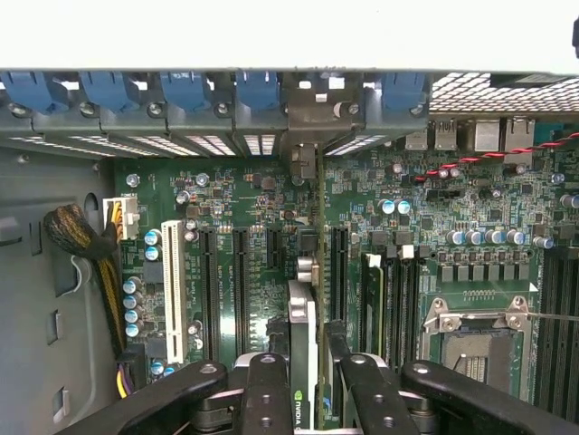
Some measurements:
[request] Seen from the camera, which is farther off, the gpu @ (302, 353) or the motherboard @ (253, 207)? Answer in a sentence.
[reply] Of the gpu @ (302, 353) and the motherboard @ (253, 207), the camera is farther from the motherboard.
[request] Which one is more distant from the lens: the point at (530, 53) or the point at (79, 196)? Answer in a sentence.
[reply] Between the point at (79, 196) and the point at (530, 53), the one that lies farther from the camera is the point at (79, 196).
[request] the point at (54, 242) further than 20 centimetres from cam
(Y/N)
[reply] N
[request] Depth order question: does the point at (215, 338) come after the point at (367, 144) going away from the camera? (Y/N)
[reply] Y
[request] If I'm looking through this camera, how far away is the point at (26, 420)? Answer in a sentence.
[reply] From where the picture was taken, the point at (26, 420) is about 14 centimetres away.
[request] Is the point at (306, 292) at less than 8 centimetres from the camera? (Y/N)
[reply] N
